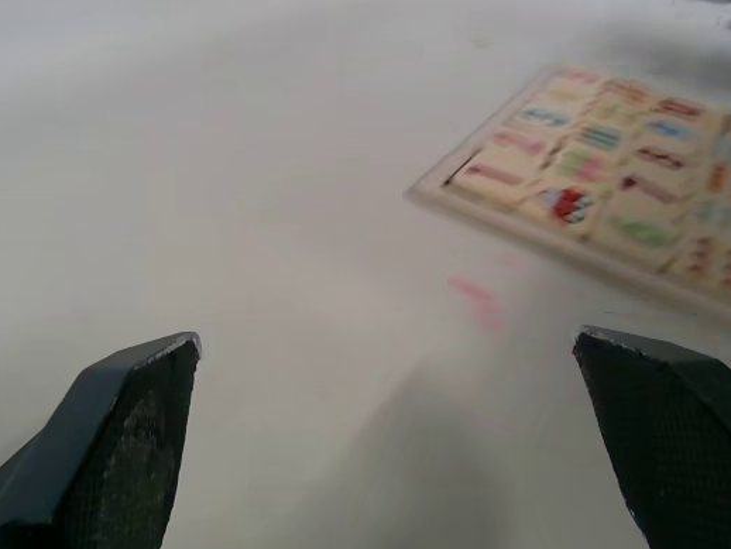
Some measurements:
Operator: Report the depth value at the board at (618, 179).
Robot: I'd estimate 24 cm.
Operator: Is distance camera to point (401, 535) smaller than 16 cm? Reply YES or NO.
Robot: YES.
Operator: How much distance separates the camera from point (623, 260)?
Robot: I'd estimate 20 cm.
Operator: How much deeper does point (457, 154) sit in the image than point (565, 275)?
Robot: 5 cm farther.
